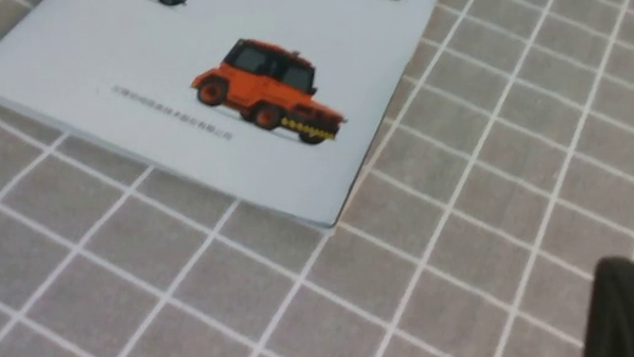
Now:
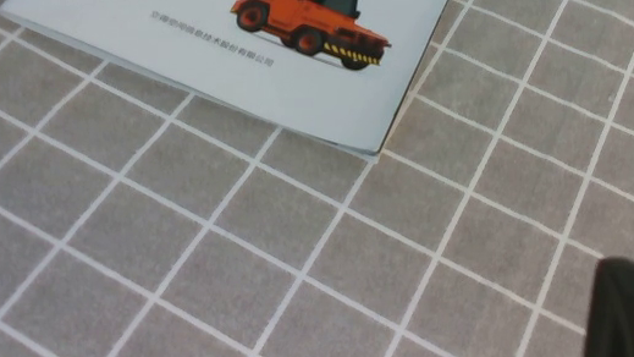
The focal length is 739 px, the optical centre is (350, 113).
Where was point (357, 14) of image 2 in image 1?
[313, 90]
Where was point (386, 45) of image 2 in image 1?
[342, 121]
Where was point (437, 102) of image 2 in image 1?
[391, 176]
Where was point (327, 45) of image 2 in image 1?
[285, 120]
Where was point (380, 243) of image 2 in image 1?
[336, 316]
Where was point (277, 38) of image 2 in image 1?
[237, 113]
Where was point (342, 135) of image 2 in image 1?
[300, 207]
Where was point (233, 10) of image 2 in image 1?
[194, 85]
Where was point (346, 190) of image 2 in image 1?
[302, 262]
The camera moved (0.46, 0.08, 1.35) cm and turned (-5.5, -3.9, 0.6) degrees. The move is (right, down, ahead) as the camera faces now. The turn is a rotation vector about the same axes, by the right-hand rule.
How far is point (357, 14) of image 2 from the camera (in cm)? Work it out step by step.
Match in image 1: (313, 90)
Lens distortion: small
Without the rotation = (313, 90) rotated by (5.5, 3.9, -0.6) degrees = (363, 19)
Shift in x = 363 - 357 = 6 px, too small to triangulate
Depth by eye ~ 42.0 cm
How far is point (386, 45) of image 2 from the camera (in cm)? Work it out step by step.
Match in image 1: (342, 121)
Lens distortion: small
Without the rotation = (342, 121) rotated by (5.5, 3.9, -0.6) degrees = (392, 50)
Shift in x = 392 - 386 = 6 px, too small to triangulate
Depth by eye ~ 40.9 cm
